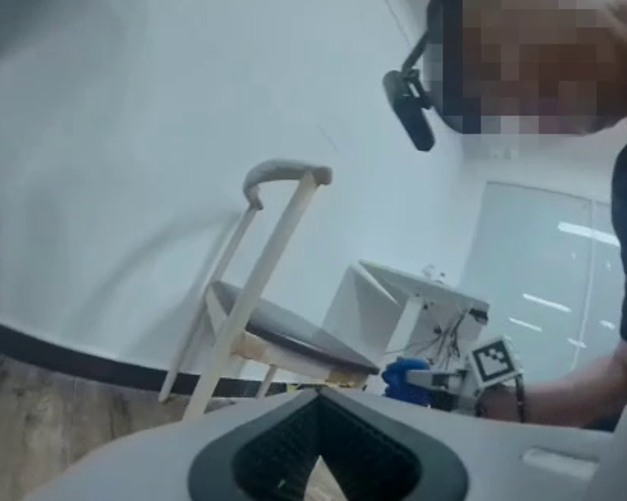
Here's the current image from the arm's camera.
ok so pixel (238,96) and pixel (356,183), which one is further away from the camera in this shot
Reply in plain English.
Farther: pixel (356,183)

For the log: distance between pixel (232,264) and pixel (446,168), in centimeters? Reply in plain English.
The distance is about 198.8 centimetres.

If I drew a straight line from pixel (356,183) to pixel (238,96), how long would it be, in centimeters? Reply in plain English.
That's roughly 60.9 centimetres.

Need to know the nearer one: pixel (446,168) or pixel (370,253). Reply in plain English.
Pixel (370,253) is nearer the lens.

